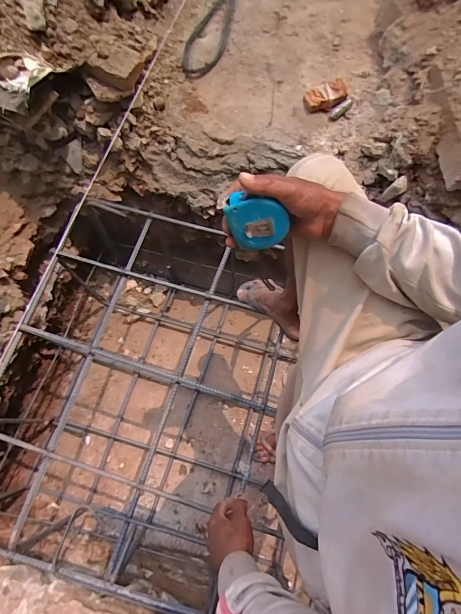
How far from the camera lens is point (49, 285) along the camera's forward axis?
1240mm

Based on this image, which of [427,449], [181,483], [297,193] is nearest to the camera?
[427,449]

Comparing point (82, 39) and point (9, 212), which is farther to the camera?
point (9, 212)

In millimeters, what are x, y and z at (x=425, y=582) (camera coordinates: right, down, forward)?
(98, 138, 185)

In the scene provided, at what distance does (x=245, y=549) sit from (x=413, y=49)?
1.13 m

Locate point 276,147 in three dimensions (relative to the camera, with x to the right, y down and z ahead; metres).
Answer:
(0.121, -0.424, 0.961)

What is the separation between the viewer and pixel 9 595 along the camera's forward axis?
0.71 metres

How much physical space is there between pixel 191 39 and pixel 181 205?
463 millimetres

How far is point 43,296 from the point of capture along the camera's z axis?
4.030 feet

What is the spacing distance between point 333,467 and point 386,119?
36.26 inches

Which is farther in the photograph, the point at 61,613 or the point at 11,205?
the point at 11,205

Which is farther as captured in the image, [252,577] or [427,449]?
[252,577]

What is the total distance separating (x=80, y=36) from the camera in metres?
0.86

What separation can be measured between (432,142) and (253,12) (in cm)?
69.6

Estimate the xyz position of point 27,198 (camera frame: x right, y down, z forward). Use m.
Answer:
(-0.608, -0.326, 1.092)

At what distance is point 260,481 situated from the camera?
4.262 feet

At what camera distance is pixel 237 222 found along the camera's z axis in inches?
17.98

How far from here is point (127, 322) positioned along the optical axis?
148.9 cm

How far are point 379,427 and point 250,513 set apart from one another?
1185 millimetres

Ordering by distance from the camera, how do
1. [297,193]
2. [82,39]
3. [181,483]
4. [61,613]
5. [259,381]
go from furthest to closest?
[259,381] > [181,483] > [82,39] > [61,613] > [297,193]

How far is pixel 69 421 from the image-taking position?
1.35 m

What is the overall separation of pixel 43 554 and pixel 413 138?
137.3 centimetres

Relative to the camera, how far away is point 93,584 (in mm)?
782
